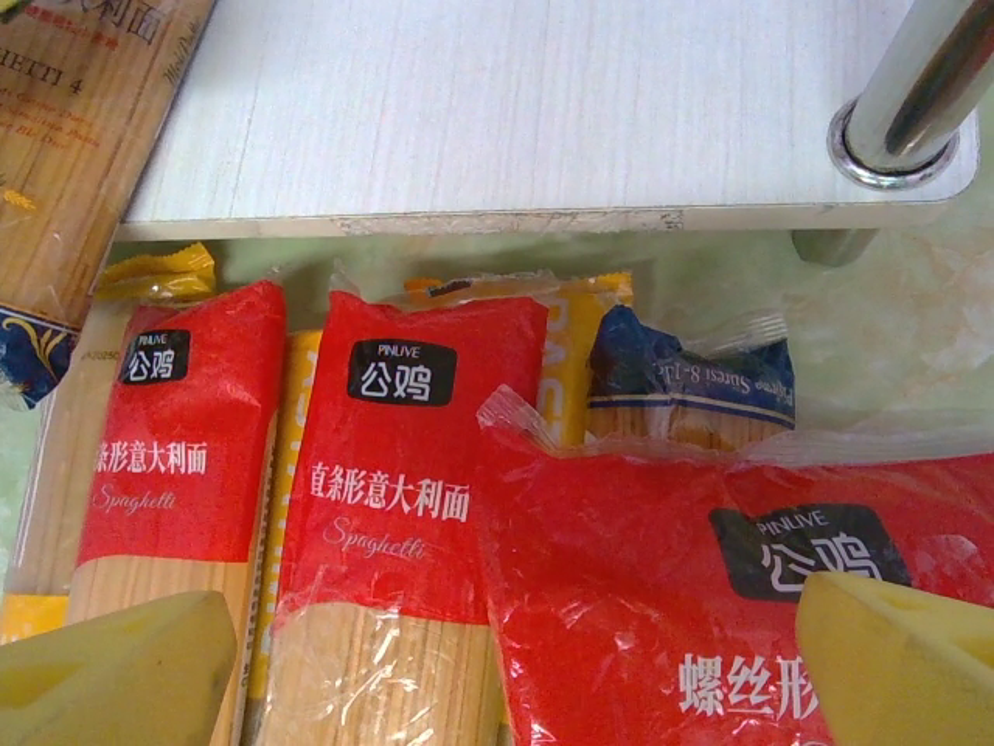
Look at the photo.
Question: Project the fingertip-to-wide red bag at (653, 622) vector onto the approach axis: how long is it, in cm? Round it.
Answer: About 3 centimetres.

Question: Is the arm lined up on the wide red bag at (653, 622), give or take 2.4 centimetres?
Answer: No.

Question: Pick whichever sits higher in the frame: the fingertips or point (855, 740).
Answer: The fingertips.

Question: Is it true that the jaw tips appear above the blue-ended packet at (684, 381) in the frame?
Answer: No.

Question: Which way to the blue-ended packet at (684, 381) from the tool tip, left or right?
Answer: Right.

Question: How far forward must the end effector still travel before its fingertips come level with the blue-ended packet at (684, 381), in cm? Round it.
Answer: About 10 centimetres.

